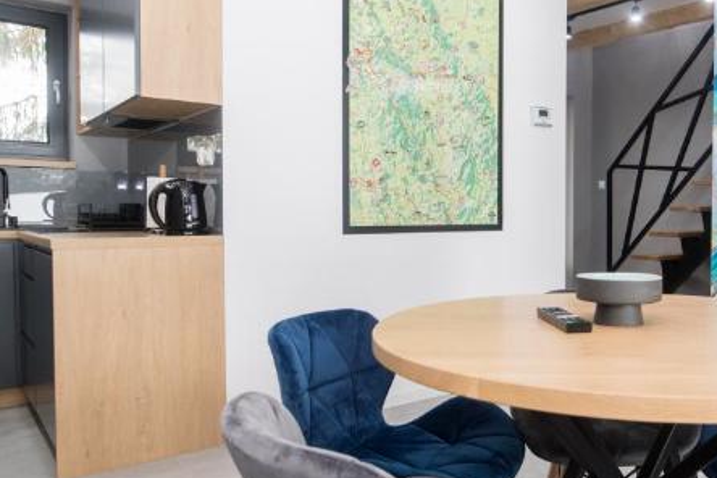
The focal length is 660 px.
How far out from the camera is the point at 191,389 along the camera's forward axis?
10.6 feet

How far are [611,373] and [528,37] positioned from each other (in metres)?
3.55

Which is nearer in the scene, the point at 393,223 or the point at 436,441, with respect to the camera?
the point at 436,441

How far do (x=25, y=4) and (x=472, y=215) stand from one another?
9.94 feet

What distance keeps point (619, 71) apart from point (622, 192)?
4.78 ft

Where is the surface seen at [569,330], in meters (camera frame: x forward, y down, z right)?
(1.30, 0.19, 0.44)

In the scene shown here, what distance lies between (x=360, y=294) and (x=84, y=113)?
1.98 meters

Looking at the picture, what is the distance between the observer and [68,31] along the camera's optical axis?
477 centimetres

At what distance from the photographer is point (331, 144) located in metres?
3.47

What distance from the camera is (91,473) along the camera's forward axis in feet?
10.0

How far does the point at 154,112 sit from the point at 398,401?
6.45 feet

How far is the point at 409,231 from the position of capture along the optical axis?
12.2 feet

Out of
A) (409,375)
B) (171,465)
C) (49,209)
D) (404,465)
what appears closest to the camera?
(409,375)

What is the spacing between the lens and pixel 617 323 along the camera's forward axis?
1.37 meters

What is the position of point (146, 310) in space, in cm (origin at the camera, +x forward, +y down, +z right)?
(313, 31, -85)

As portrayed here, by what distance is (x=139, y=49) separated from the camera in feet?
10.3

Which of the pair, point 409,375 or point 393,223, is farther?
point 393,223

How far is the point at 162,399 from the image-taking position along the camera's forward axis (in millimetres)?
3166

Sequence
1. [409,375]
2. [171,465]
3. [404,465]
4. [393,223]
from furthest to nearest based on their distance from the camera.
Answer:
[393,223], [171,465], [404,465], [409,375]

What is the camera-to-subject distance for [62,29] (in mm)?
4787

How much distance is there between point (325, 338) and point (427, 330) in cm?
54

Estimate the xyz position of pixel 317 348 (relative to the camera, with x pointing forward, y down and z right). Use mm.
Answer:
(1866, 294, -87)

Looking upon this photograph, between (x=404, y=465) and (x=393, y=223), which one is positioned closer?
(x=404, y=465)
